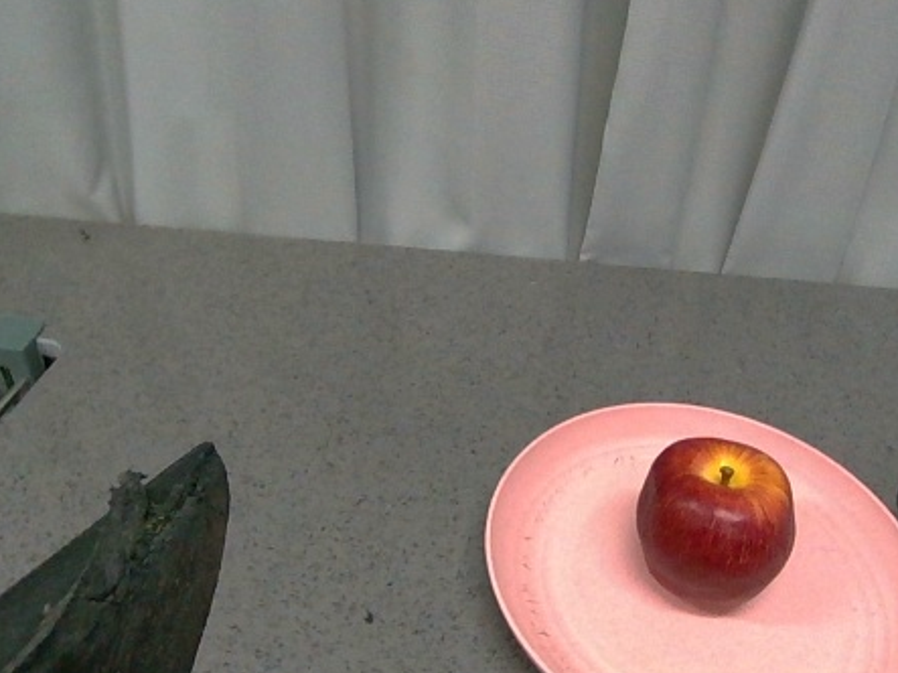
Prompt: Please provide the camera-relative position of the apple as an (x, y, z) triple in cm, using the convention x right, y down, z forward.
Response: (10.9, 8.7, 37.8)

